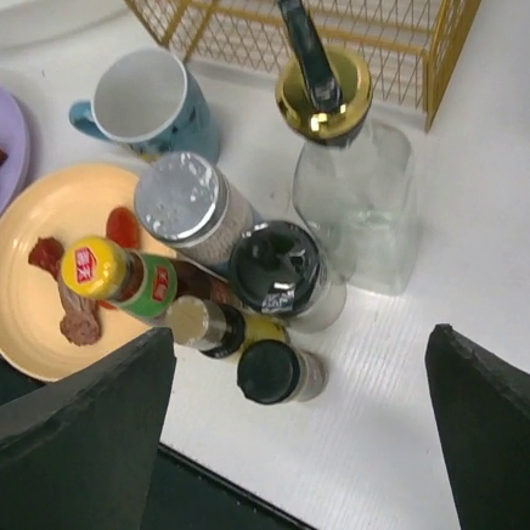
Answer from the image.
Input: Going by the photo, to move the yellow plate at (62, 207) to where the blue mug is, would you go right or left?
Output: Right.
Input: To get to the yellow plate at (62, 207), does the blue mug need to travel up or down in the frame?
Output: Down.
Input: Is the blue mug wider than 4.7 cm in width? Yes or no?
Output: Yes.
